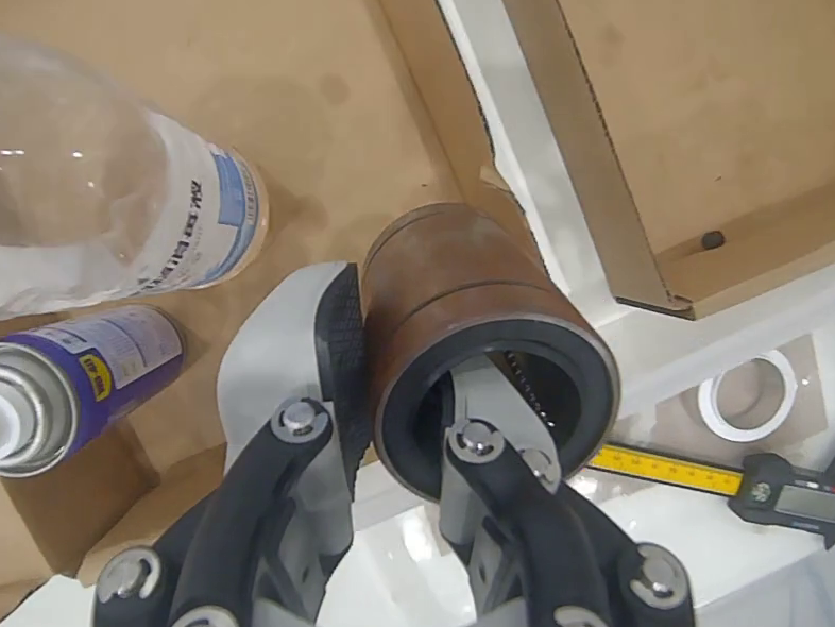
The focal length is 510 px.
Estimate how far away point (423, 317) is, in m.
0.11
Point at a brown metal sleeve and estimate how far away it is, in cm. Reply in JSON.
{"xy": [481, 320], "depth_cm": 10.5}
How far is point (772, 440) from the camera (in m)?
0.26
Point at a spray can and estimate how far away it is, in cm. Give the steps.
Location: (60, 383)
Edges: (33, 329), (76, 453)
Size in pixels = sqrt((76 - 33)**2 + (453 - 329)**2) = 131 px
Actual size ~ 4.2 cm
Distance from the camera = focal length * actual size / size in pixels = 510 * 4.2 / 131 = 16.4 cm
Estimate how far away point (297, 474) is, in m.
0.09
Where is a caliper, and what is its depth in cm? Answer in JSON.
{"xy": [782, 484], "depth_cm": 24.5}
